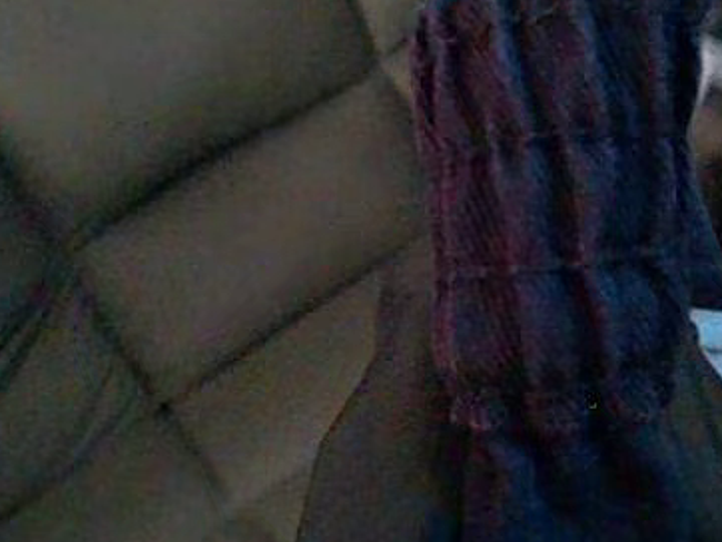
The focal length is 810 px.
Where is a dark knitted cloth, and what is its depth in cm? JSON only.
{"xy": [557, 62], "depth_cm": 6.5}
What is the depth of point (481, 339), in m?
0.063
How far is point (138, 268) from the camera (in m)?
0.963
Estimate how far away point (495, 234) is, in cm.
6.5
